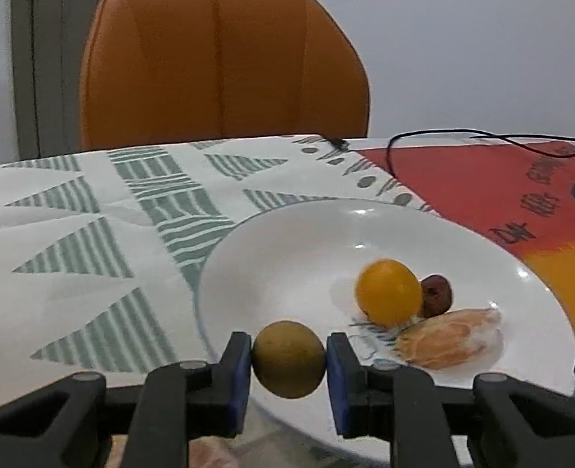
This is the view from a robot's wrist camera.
Find the distance between the point at x=159, y=247 and the camera.
Options: 32 cm | 59 cm
32 cm

Find the distance between the white plate located at x=546, y=316 and the camera.
Options: 81 cm | 38 cm | 26 cm | 55 cm
26 cm

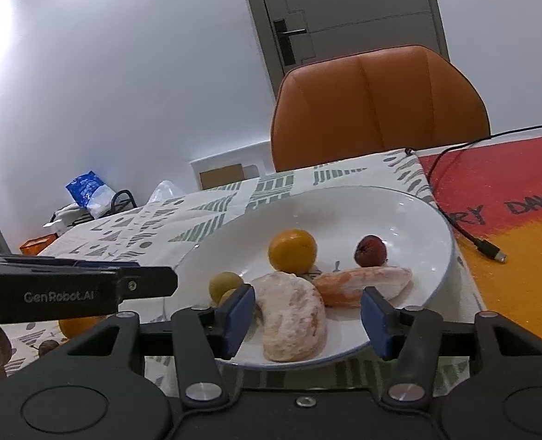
Find the distance between the white plate located at x=416, y=219 and the camera.
Options: 47 cm | 13 cm | 7 cm | 24 cm
24 cm

Find the distance between the point at x=65, y=187 and the camera.
Options: 208 cm | 346 cm | 575 cm | 958 cm
208 cm

